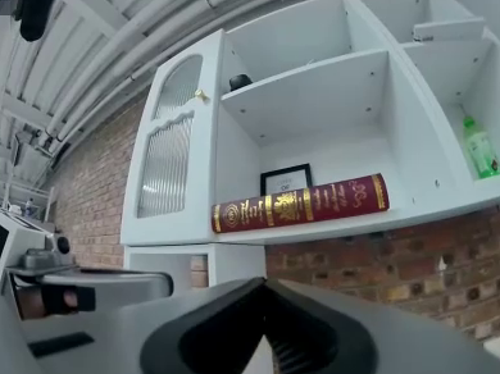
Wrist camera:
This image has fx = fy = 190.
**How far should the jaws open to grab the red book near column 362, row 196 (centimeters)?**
4.7

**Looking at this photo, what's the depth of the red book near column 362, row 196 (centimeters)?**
24.1

